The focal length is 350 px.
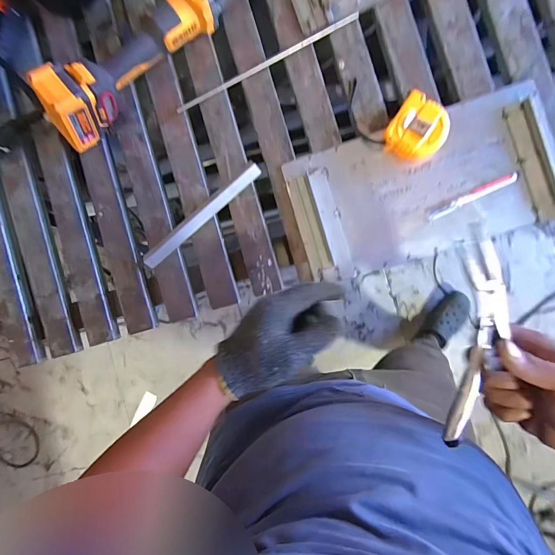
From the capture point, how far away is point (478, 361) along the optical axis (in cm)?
34.7

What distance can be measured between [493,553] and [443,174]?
44.7 cm

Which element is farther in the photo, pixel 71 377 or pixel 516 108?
pixel 71 377

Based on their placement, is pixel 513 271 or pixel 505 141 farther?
pixel 513 271

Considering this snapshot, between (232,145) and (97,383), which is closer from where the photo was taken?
(232,145)

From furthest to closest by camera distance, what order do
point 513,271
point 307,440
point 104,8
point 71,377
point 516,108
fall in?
point 71,377, point 513,271, point 104,8, point 516,108, point 307,440

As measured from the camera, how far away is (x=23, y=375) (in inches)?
60.14

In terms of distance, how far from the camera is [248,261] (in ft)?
1.871

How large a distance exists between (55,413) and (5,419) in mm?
253

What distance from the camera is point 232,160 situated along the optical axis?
0.569 m

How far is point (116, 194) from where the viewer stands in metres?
0.592

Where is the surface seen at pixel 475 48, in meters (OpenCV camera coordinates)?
(0.289, -0.337, 0.521)

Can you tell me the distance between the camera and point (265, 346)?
0.372 m

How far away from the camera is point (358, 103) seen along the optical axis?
21.40 inches

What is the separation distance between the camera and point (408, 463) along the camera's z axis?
12.38 inches

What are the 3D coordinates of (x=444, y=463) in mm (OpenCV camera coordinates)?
(145, 162, 319)

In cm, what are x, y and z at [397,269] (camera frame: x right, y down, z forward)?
(45.4, -3.4, 135.8)

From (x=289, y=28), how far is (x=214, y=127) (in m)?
0.193

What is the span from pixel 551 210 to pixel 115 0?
2.566ft

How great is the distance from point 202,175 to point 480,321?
1.455 feet

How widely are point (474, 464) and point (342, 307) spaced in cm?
104.4

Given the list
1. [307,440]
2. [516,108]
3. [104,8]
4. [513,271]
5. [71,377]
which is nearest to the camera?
[307,440]

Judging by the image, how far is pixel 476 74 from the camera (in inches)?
20.46
